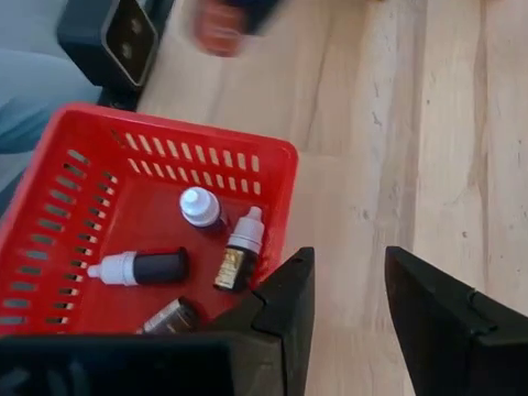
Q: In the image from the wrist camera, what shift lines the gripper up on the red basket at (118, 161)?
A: left 118 millimetres, up 8 millimetres
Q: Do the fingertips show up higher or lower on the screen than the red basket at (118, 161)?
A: lower
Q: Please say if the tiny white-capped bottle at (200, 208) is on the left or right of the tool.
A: left
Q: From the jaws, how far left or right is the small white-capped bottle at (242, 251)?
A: left 48 millimetres
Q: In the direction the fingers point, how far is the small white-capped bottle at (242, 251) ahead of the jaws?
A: approximately 68 millimetres
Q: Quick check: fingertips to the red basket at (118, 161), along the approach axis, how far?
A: approximately 92 millimetres
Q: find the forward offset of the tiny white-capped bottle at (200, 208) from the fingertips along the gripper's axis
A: approximately 61 millimetres
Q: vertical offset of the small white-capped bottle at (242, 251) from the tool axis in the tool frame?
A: down 34 millimetres
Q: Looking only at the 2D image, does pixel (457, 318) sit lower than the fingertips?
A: yes
